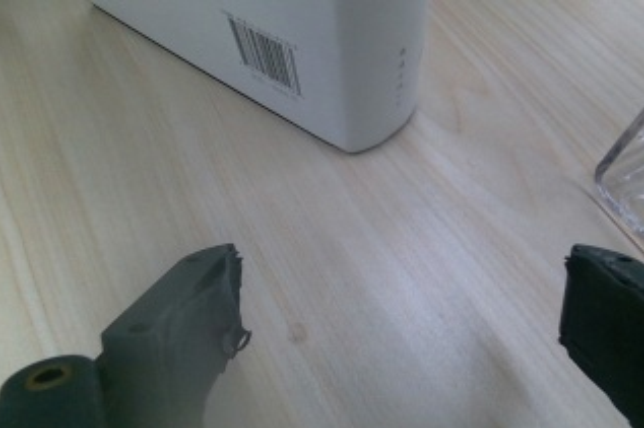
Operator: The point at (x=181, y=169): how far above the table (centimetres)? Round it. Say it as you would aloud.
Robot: Zero centimetres.
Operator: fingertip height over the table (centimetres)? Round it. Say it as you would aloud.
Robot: Three centimetres.
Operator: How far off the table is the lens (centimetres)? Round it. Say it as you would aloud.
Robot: Thirteen centimetres.
